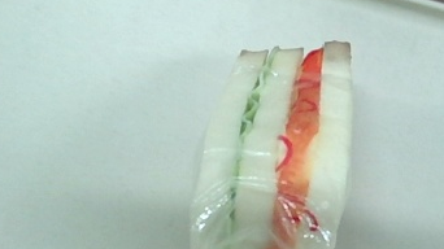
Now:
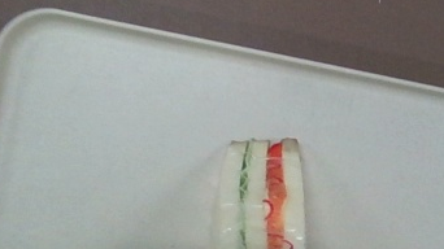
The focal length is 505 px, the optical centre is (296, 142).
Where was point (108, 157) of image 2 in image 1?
[84, 101]
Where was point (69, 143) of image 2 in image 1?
[30, 79]
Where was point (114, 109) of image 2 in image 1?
[94, 36]
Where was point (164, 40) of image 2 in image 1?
out of view
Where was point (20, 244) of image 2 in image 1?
out of view
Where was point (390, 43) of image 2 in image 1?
out of view
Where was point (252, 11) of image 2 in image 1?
out of view
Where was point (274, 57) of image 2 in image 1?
out of view
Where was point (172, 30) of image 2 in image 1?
out of view
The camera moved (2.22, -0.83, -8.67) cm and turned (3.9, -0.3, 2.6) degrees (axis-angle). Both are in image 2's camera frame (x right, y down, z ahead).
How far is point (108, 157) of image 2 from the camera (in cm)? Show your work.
In image 1: (84, 101)
Lens distortion: small
With the camera's turn undone = (84, 101) rotated by (-3.9, 0.3, -2.6) degrees = (87, 145)
Shift in x = 87 - 108 = -21 px
Pixels from centre = 87 - 296 = -209 px
Depth = (focal length * move right - pixels from centre * move ahead) / shift = (505 * 2.22 - (-209) * (-8.67)) / (-21) = (1121.1 - 1812.03) / (-21) = -690.93 / (-21) = 32.9 cm
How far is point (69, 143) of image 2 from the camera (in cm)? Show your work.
In image 1: (30, 79)
Lens distortion: small
With the camera's turn undone = (30, 79) rotated by (-3.9, 0.3, -2.6) degrees = (33, 126)
Shift in x = 33 - 69 = -36 px
Pixels from centre = 33 - 296 = -263 px
Depth = (focal length * move right - pixels from centre * move ahead) / shift = (505 * 2.22 - (-263) * (-8.67)) / (-36) = (1121.1 - 2280.21) / (-36) = -1159.11 / (-36) = 32.2 cm
